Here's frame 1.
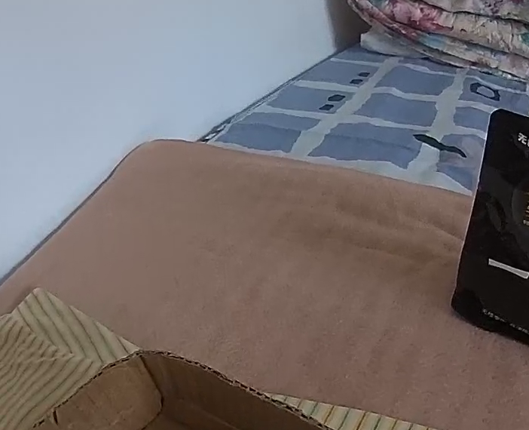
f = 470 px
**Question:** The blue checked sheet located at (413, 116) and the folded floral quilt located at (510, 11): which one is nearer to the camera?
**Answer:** the blue checked sheet

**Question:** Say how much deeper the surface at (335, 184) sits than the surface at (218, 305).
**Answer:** 5.0 inches

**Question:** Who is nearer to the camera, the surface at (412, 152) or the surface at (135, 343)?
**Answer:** the surface at (135, 343)

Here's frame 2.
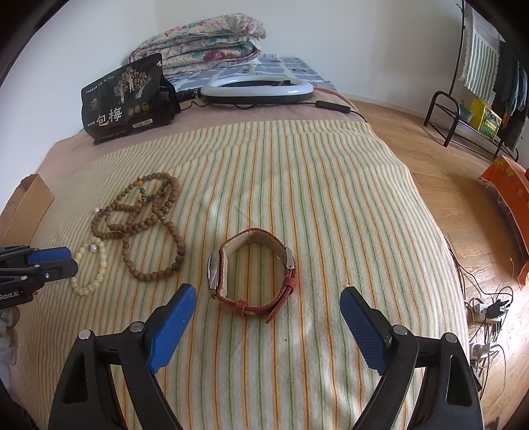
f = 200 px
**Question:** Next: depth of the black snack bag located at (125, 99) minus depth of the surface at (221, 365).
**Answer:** 6.2 inches

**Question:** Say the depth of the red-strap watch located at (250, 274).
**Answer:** 5.6 inches

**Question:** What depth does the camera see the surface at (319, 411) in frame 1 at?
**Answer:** 10.1 inches

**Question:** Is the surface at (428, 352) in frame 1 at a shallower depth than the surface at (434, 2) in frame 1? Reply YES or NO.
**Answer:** YES

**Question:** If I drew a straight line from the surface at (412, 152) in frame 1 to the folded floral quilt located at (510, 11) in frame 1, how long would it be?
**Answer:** 22.1 inches

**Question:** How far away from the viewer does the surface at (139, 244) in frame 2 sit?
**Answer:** 6.2 inches

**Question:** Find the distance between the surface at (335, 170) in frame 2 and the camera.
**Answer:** 7.9 inches

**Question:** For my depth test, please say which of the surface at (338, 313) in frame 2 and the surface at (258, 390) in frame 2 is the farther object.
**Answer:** the surface at (338, 313) in frame 2

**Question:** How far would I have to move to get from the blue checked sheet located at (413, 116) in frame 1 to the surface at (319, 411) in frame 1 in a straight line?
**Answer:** 20.5 inches

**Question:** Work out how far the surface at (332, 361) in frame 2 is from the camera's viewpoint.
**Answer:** 4.1 inches

